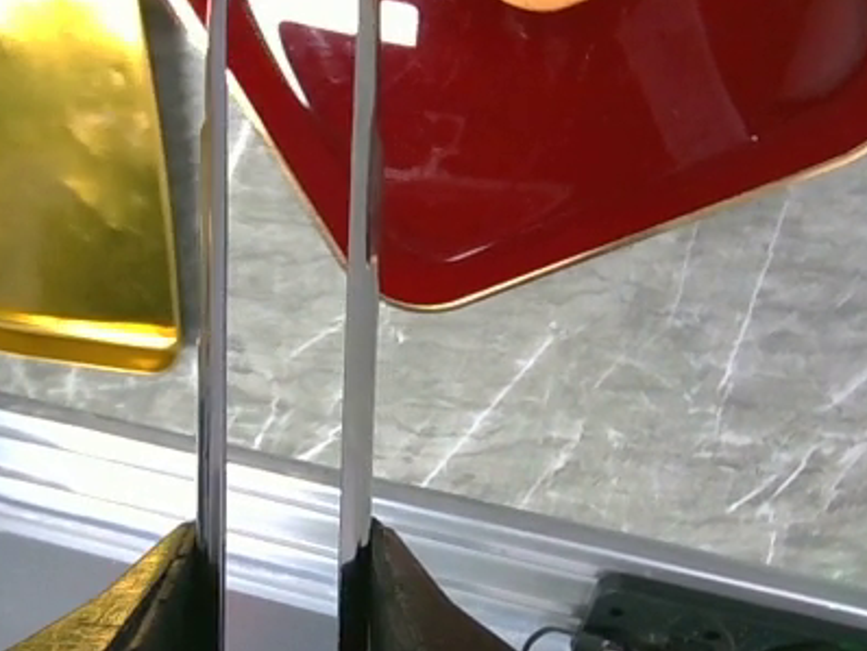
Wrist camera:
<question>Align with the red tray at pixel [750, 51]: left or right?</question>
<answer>right</answer>
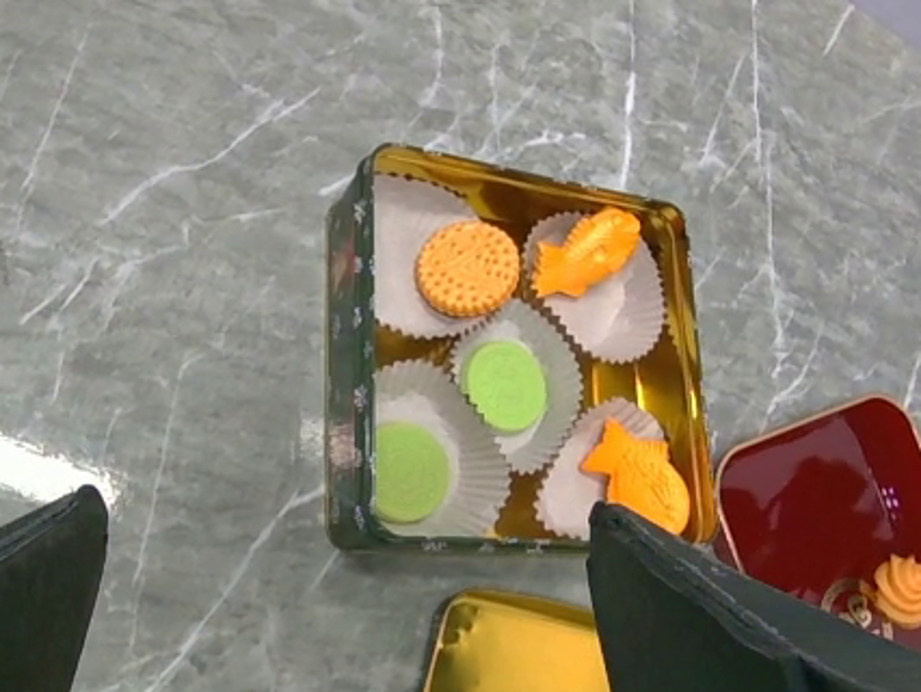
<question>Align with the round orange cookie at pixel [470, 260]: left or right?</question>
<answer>right</answer>
